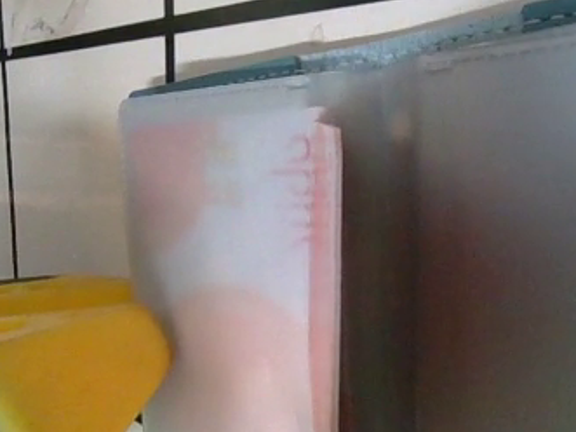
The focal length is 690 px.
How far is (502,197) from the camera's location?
0.095m

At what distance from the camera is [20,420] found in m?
0.117

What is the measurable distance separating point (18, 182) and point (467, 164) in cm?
17.6

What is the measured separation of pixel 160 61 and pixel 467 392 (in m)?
0.104

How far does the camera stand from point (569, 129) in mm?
88

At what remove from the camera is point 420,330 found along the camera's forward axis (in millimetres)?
107

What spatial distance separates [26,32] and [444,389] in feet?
0.569

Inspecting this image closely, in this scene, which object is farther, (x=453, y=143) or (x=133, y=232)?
(x=133, y=232)

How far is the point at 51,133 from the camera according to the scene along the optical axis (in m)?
0.210

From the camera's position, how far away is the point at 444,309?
0.340 ft

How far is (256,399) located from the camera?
0.124 m

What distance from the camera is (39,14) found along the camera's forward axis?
20.9 centimetres

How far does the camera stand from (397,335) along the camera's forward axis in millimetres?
109

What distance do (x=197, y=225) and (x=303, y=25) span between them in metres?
0.042

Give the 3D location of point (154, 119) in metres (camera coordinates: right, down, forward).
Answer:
(-0.026, -0.019, 0.139)

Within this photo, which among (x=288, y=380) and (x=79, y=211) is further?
(x=79, y=211)

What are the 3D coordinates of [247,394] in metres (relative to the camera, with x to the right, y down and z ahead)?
(-0.007, 0.033, 0.125)

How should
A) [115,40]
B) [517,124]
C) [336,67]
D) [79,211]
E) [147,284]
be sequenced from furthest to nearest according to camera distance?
[79,211] → [115,40] → [147,284] → [336,67] → [517,124]

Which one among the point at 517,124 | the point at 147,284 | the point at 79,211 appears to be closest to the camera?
the point at 517,124

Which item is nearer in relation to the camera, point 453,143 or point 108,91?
point 453,143

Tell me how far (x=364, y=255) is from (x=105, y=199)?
10.0 centimetres

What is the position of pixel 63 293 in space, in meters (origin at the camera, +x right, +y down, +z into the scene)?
(-0.051, 0.018, 0.157)

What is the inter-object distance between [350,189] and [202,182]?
0.107 feet
